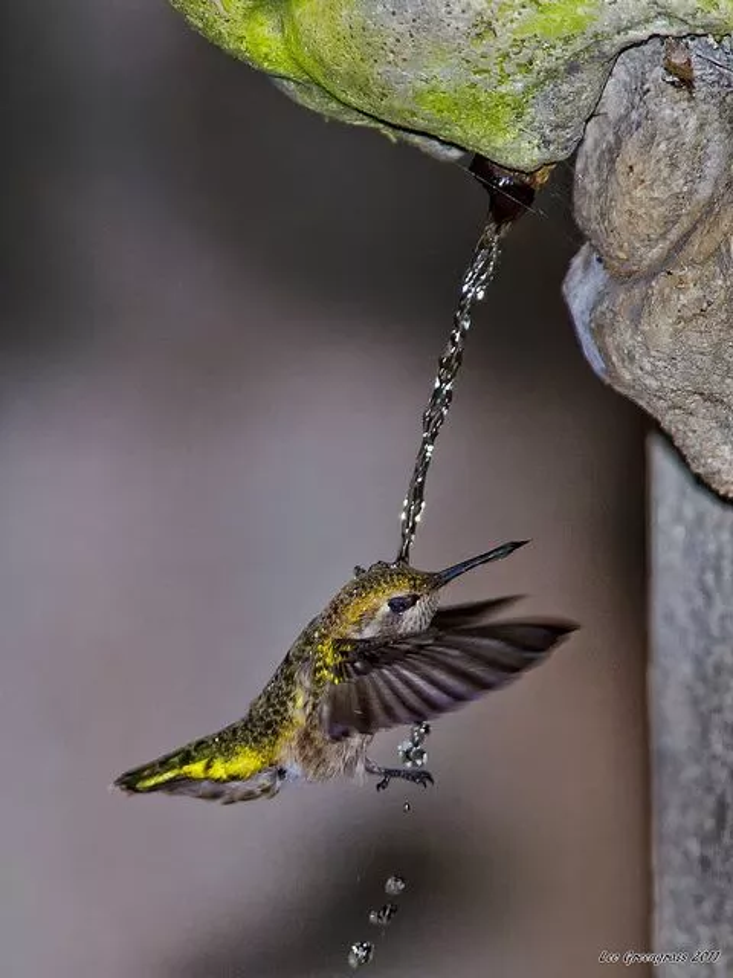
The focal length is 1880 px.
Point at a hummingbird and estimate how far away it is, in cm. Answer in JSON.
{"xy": [358, 683], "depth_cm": 31.9}
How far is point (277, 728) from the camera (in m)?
0.355
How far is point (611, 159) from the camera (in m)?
0.305
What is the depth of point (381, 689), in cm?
31.2
